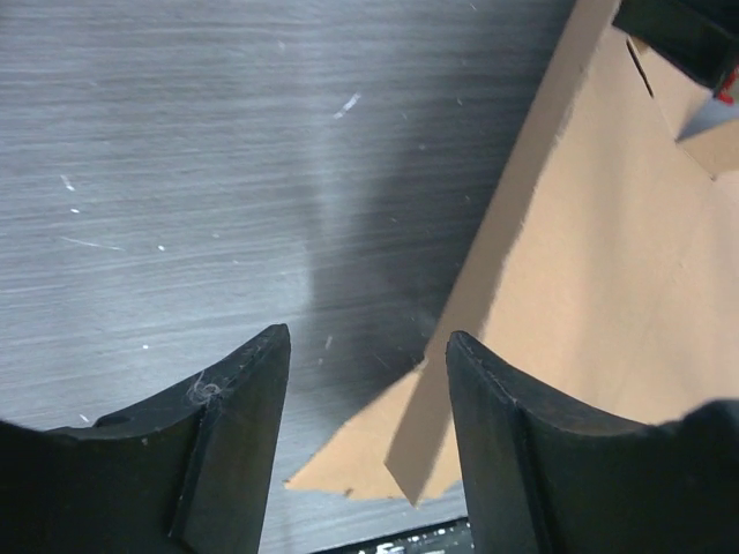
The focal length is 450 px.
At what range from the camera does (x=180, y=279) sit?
1.032 ft

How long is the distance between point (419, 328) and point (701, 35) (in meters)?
0.252

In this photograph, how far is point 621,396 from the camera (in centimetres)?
40.6

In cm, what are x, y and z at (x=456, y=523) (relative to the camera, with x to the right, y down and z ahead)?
(8.4, 23.8, 43.8)

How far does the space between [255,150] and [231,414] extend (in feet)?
0.816

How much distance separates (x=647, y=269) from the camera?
0.388 meters

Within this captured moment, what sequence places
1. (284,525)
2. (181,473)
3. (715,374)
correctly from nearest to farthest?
(181,473) → (284,525) → (715,374)

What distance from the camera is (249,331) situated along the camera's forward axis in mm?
337

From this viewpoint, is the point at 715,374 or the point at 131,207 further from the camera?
the point at 715,374

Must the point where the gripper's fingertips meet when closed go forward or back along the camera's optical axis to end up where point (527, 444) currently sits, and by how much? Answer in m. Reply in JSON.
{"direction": "back", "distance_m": 0.078}

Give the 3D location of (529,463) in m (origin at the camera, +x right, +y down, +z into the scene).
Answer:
(0.025, 0.029, 0.071)

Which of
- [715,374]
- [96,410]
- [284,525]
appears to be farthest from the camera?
[715,374]

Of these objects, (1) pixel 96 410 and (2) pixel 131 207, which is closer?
(2) pixel 131 207

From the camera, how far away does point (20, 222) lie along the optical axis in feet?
0.925

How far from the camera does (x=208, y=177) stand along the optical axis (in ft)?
0.990

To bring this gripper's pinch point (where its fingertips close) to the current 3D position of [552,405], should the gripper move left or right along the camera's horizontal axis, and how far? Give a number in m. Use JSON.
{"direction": "right", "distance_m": 0.035}

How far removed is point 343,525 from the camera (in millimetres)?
404

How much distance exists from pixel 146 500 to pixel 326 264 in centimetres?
28.0

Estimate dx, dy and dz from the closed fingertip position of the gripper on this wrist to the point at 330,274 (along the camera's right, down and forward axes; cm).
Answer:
(-2.7, -2.1, 19.0)

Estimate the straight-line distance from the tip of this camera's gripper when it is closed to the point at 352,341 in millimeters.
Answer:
212

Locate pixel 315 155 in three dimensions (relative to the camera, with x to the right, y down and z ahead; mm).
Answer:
(-38, -86, 315)

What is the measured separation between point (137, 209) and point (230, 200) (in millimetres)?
59

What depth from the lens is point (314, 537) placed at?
40.0 centimetres

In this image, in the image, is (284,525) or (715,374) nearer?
(284,525)

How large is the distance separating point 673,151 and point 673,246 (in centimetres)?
8.2

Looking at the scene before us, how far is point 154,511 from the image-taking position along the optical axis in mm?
63

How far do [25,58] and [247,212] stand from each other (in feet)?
0.497
